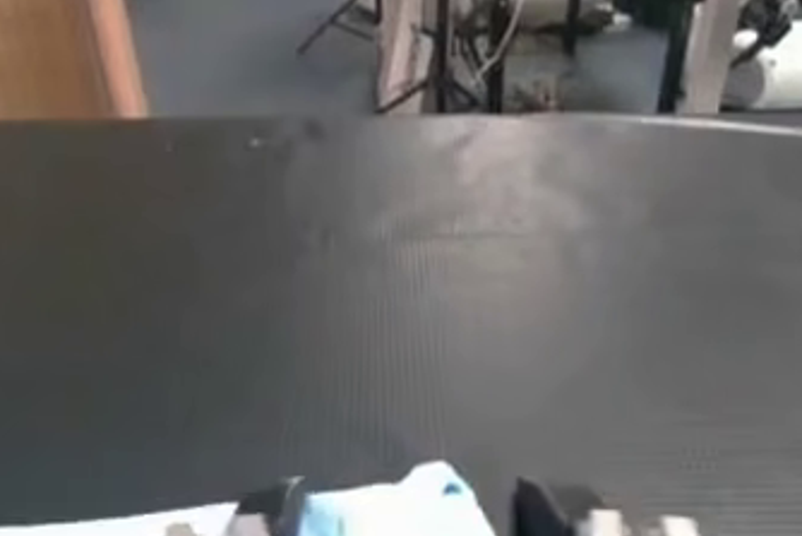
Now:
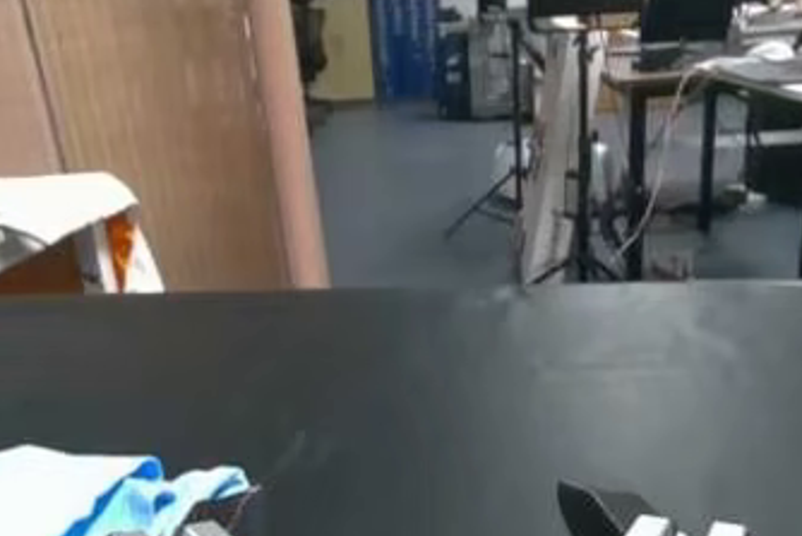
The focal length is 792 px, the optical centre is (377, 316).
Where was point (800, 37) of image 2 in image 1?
out of view
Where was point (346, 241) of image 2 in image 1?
[189, 56]
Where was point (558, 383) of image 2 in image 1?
[331, 266]
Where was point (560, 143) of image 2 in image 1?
out of view
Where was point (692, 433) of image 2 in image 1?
[508, 350]
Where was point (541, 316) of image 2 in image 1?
[329, 161]
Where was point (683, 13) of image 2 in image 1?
out of view
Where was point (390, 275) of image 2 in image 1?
[236, 95]
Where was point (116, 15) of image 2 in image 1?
out of view
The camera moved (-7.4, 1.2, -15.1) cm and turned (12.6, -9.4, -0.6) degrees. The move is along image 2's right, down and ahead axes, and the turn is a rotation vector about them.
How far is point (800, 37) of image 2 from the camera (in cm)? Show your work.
Match in image 1: out of view, so can't triangulate
Depth ≈ 274.0 cm
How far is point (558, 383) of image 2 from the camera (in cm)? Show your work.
Match in image 1: (331, 266)
Lens distortion: small
Without the rotation = (331, 266) rotated by (-12.6, 9.4, 0.6) degrees = (462, 442)
Disparity in x = 462 - 558 = -96 px
Pixels from centre = 462 - 377 = 85 px
Depth = (focal length × move right - pixels from centre × move ahead) / disparity = (792 × (-7.4) - 85 × (-15.1)) / (-96) = (-5860.8 - (-1283.5)) / (-96) = -4577.3 / (-96) = 47.7 cm
